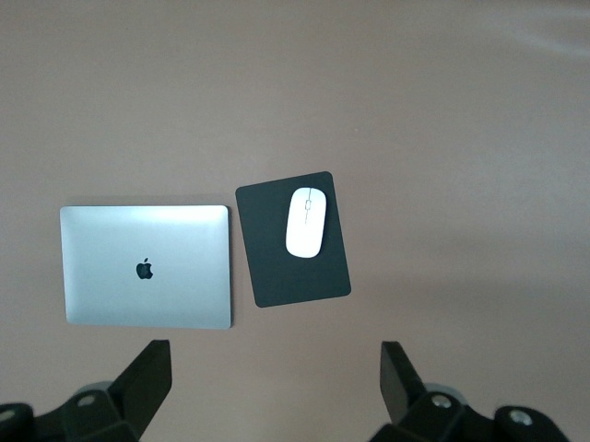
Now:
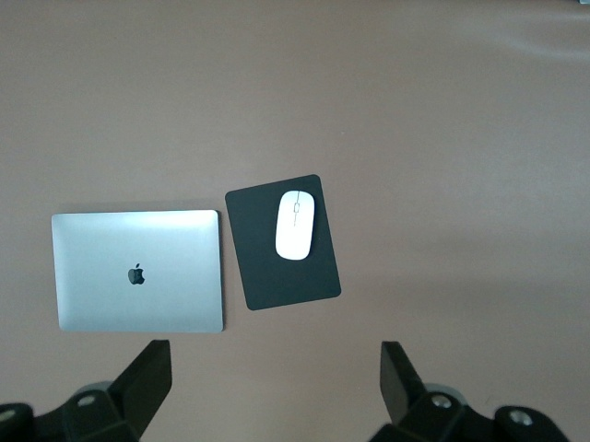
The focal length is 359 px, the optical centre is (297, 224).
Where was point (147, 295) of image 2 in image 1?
[154, 290]
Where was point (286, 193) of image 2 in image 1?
[297, 190]
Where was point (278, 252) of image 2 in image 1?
[288, 250]
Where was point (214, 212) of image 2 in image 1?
[224, 207]
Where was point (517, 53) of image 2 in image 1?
[537, 51]
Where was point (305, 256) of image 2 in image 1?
[315, 254]
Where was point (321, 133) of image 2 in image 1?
[334, 129]
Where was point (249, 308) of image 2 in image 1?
[257, 305]
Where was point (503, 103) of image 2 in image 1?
[521, 102]
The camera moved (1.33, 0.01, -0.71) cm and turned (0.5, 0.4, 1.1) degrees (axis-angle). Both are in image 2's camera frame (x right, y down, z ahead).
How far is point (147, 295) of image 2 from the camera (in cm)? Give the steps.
In image 1: (154, 290)
Lens distortion: small
Corrected for the turn = (154, 290) rotated by (-0.5, -0.4, -1.1) degrees = (152, 296)
Shift in x = 152 - 147 = 5 px, too small to triangulate
Depth by eye: about 62.3 cm
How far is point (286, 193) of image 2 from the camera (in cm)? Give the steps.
In image 1: (297, 190)
Lens distortion: small
Corrected for the turn = (297, 190) rotated by (-0.5, -0.4, -1.1) degrees = (294, 193)
Shift in x = 294 - 286 = 8 px, too small to triangulate
Depth by eye: about 58.7 cm
